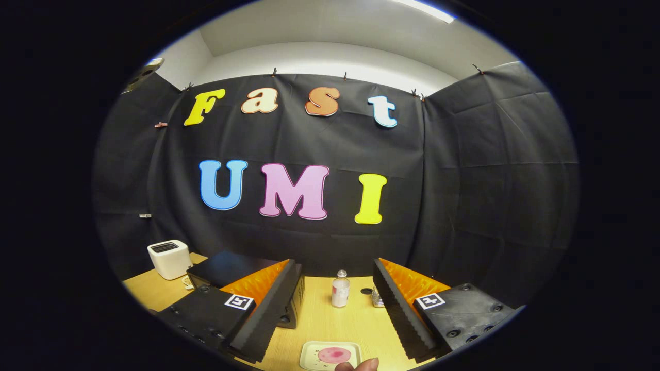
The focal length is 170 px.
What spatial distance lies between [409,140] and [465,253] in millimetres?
813

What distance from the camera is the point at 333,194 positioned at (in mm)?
857

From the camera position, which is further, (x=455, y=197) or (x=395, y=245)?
(x=395, y=245)

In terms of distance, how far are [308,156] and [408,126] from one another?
0.662m

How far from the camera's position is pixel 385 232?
0.903 metres

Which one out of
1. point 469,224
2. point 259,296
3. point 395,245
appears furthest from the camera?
point 395,245

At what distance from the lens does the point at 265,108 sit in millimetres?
800

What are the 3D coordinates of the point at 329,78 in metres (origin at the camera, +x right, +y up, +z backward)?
(-0.034, 0.843, -0.847)

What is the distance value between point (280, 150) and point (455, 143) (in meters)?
0.964

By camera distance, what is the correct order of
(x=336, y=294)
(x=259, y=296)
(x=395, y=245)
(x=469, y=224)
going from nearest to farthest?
(x=259, y=296), (x=336, y=294), (x=469, y=224), (x=395, y=245)

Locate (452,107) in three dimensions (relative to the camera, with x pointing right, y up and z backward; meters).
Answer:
(0.716, 0.589, -0.702)

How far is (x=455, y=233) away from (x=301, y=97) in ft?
4.010

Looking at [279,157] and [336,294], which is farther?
[279,157]

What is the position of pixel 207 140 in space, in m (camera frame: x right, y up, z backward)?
(-0.747, 0.347, -0.742)

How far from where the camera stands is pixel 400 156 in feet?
2.996

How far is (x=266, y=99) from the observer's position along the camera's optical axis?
0.799 metres

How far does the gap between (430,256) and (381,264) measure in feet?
3.162

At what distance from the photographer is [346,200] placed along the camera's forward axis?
2.845 ft

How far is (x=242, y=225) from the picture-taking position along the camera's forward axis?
783 mm

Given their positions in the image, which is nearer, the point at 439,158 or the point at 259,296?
the point at 259,296

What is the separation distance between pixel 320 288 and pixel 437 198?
82.8cm

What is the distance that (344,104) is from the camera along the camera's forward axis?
85.9cm

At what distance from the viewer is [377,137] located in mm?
889
